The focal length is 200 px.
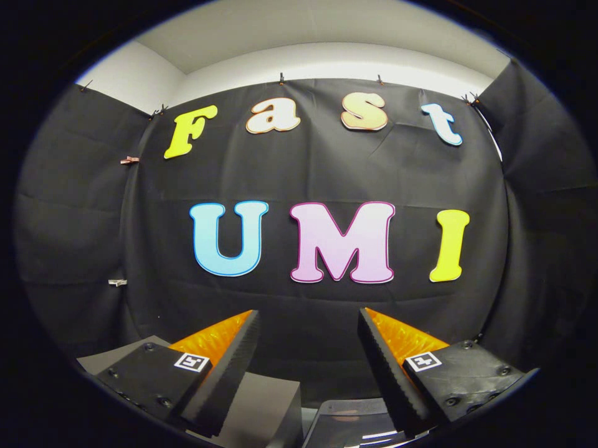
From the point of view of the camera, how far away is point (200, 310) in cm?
77.2

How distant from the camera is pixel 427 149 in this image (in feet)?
2.21

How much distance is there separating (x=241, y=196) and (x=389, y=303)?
0.74 metres

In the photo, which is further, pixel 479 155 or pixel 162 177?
pixel 162 177

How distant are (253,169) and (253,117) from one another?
312 millimetres

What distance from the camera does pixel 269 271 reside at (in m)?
0.73

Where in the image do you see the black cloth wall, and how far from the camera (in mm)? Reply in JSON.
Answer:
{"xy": [314, 168], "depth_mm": 734}

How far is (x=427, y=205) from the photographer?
2.179 feet

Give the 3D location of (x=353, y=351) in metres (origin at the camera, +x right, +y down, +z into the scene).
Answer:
(0.215, 0.604, 0.663)

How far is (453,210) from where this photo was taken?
2.121ft

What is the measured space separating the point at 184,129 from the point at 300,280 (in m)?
1.06

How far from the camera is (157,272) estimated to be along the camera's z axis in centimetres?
83.0

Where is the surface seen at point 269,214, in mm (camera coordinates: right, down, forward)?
(-109, -38, 746)

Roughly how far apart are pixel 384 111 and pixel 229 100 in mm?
779

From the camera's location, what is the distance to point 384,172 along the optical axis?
0.70m

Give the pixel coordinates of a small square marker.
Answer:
[192, 362]

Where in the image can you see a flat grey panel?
(260, 404)

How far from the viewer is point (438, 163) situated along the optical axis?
2.179 feet
